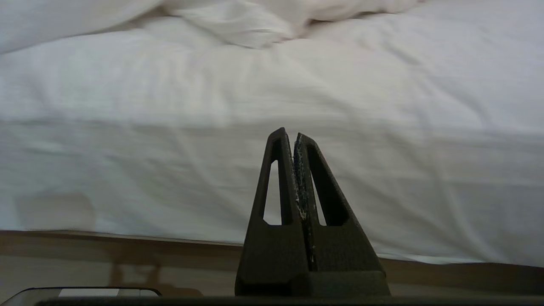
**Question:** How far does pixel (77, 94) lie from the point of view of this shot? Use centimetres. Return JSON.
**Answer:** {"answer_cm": 34.2}

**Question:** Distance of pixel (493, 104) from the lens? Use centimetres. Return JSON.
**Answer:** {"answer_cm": 30.0}

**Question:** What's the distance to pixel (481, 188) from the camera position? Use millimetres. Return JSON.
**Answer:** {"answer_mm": 313}

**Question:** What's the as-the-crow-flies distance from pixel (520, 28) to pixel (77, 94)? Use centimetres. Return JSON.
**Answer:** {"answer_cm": 64.4}

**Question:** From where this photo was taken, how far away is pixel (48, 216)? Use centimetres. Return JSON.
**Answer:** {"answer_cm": 44.1}

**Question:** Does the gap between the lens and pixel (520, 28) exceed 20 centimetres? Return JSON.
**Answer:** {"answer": true}

